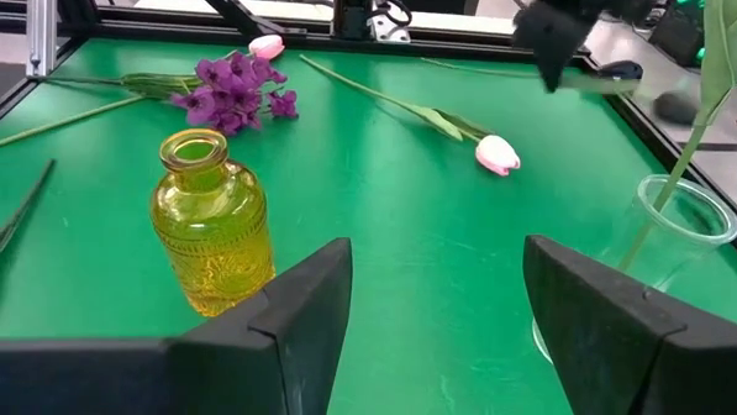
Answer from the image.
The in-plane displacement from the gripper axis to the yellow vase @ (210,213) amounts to 4.4 in left and 1.3 in down.
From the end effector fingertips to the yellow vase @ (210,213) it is 6.2 in.
